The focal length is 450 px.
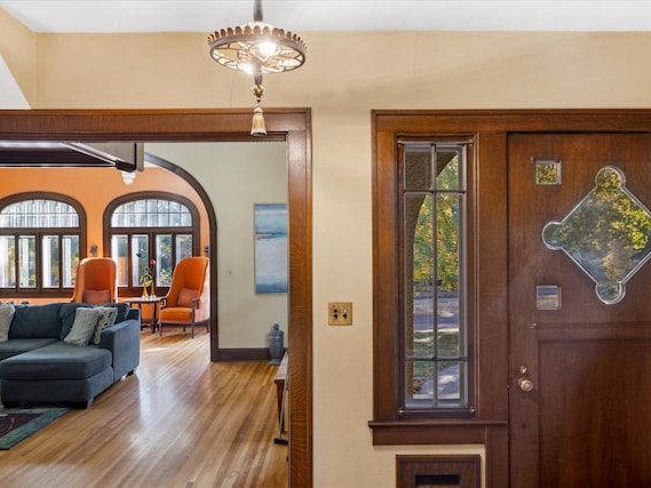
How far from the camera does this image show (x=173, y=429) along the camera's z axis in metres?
3.78

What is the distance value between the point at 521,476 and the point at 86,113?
2708mm

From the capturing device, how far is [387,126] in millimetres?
2114

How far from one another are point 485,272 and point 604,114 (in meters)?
0.94

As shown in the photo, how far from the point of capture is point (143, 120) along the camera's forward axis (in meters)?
2.16

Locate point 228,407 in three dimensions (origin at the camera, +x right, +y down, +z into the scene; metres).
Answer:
(-0.92, 1.55, 4.27)

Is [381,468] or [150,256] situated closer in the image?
[381,468]

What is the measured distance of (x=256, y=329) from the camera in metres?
5.96

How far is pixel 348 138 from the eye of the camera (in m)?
2.13

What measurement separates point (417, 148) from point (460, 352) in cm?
102

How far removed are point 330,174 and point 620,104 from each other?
142cm

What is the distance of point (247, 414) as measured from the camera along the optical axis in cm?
409

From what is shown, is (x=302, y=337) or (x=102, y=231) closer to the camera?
(x=302, y=337)

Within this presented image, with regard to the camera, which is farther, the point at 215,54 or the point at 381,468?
the point at 381,468

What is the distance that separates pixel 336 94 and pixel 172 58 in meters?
0.81

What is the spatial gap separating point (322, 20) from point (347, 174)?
702 mm

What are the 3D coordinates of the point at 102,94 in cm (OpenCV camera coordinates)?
(-107, -72, 218)

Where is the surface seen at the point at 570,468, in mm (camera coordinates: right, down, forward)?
(1184, 1084, 2116)

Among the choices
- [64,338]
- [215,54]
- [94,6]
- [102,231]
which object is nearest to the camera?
[215,54]

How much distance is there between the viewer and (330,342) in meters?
2.14

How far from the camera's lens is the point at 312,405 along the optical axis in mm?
2136

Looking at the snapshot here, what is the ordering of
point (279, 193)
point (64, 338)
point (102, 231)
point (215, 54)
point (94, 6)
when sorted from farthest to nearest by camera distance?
point (102, 231), point (279, 193), point (64, 338), point (94, 6), point (215, 54)

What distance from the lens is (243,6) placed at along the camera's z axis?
6.30 feet
